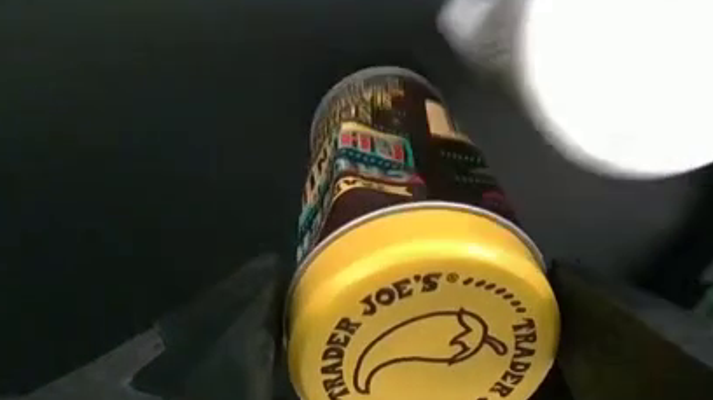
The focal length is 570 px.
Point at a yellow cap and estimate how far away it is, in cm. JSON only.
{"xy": [423, 310], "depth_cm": 9.1}
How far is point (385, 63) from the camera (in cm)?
20.0
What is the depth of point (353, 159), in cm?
11.9
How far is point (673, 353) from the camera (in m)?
0.070
